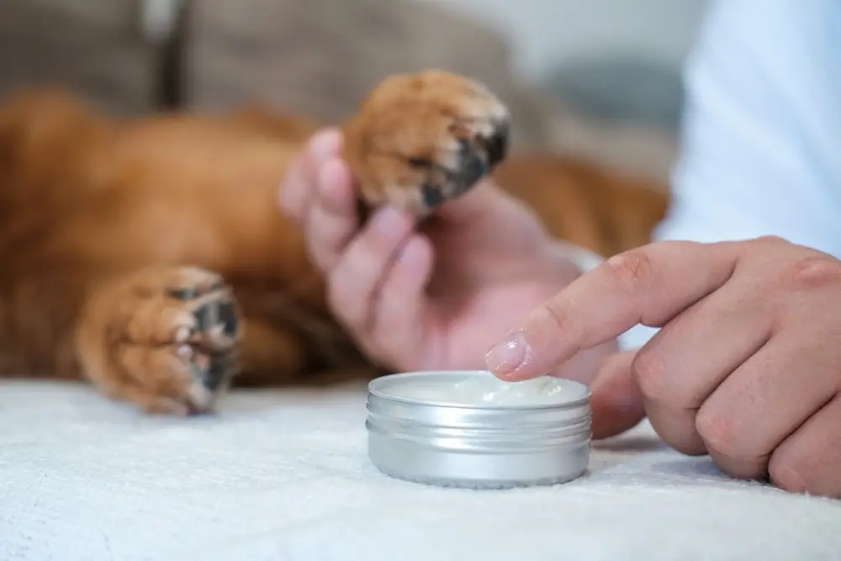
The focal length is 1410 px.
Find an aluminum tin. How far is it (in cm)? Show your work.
Position in the image: (477, 436)
Edge pixels: (366, 426), (589, 445)
Size in pixels = sqrt((589 - 366)**2 + (445 - 426)**2) = 224 px
True size ~ 6.5 cm
Distance = focal length * true size / size in pixels = 1410 * 6.5 / 224 = 40.9 cm
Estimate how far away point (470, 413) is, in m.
0.405
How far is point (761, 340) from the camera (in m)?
0.421
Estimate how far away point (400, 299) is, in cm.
58.1
